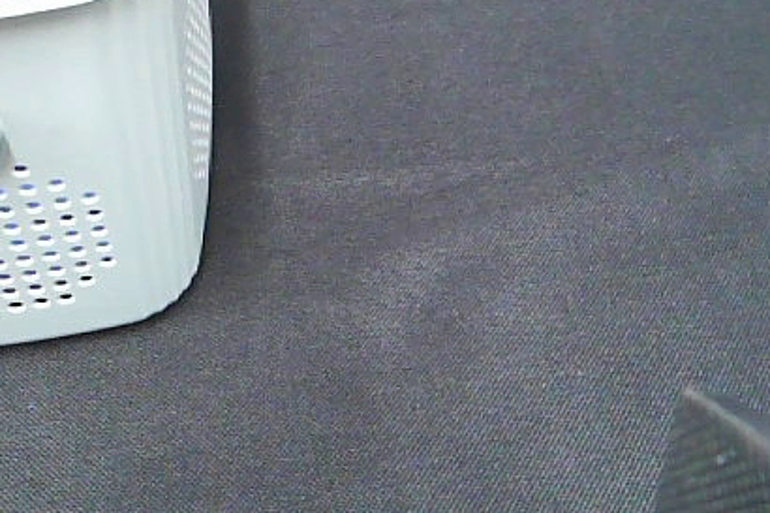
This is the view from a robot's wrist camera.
Suppose a robot drags the perforated basket located at <106, 128> a little to the left. Relative to the image, is that toward the centre or away from the centre?
away from the centre

Would rotating the camera to the left push the perforated basket located at <106, 128> further from the centre of view?
no

